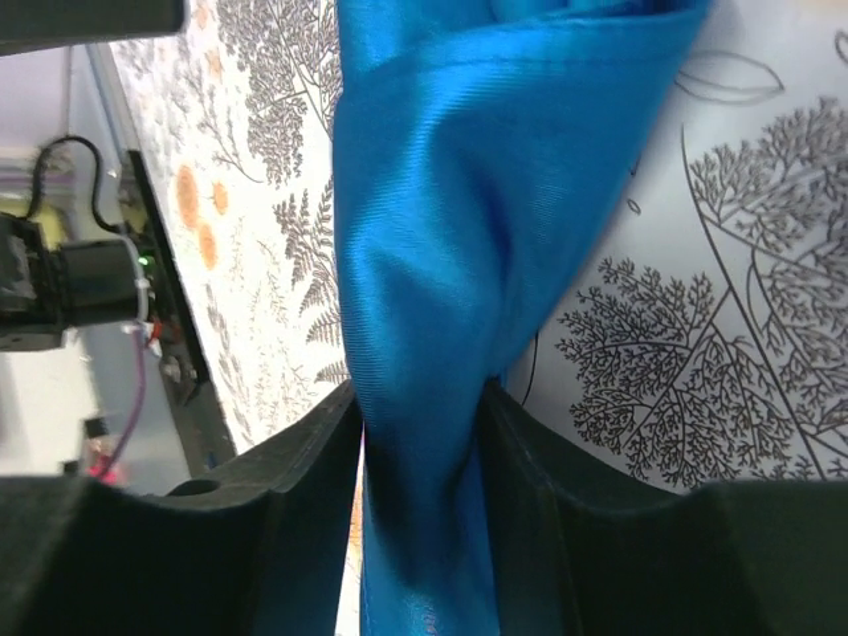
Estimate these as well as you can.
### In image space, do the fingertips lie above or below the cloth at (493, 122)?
Below.

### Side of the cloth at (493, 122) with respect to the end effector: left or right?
Right.

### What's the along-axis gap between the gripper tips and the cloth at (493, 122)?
14 millimetres.

